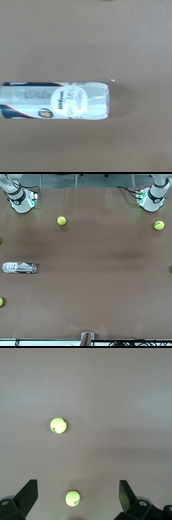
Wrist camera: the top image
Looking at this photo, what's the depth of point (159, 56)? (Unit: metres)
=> 0.553
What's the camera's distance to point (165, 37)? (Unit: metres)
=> 0.546
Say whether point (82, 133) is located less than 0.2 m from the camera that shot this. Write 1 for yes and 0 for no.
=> 0
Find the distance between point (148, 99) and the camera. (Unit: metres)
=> 0.568
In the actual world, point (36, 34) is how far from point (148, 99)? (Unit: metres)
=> 0.273
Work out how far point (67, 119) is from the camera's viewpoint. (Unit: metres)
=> 0.608
